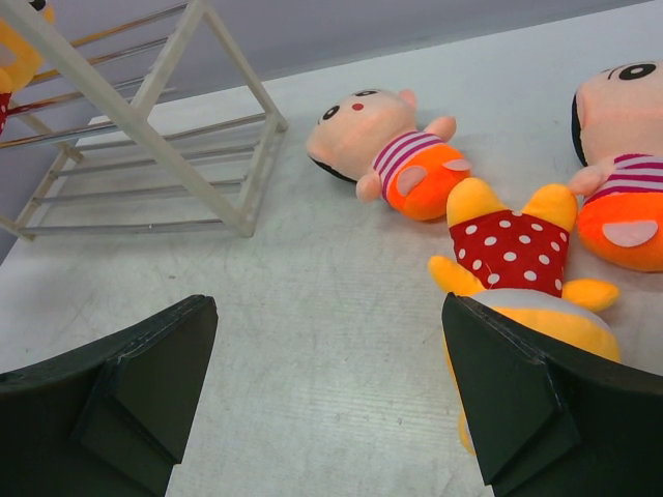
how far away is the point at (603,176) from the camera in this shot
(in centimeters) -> About 29.8cm.
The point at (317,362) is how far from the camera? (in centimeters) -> About 37.7cm.
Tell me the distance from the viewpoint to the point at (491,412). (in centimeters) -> About 10.6cm.
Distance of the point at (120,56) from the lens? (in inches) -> About 17.0in.
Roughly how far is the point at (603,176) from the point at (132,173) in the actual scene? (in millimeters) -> About 640mm.
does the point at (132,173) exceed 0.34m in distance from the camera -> Yes.
